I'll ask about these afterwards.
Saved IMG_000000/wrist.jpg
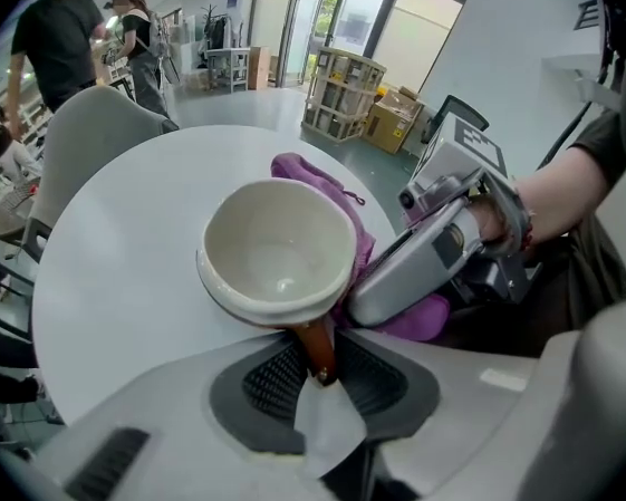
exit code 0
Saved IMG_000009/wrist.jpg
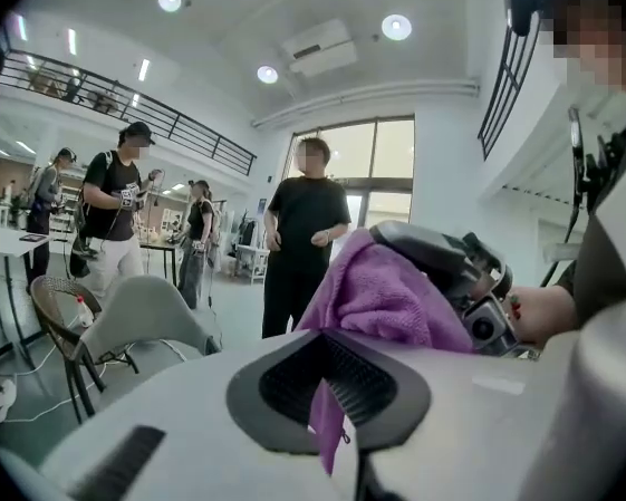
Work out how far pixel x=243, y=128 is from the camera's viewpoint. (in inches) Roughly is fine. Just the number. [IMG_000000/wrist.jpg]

10

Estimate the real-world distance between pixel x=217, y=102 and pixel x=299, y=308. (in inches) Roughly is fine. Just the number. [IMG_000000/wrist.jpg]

123

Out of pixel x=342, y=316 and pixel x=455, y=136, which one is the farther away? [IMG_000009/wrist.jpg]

pixel x=455, y=136

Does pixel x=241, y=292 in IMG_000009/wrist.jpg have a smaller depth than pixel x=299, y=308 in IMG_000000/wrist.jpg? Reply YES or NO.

NO

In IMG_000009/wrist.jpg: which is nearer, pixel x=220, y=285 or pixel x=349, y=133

pixel x=220, y=285

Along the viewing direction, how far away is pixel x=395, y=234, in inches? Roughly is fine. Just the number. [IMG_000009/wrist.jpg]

4

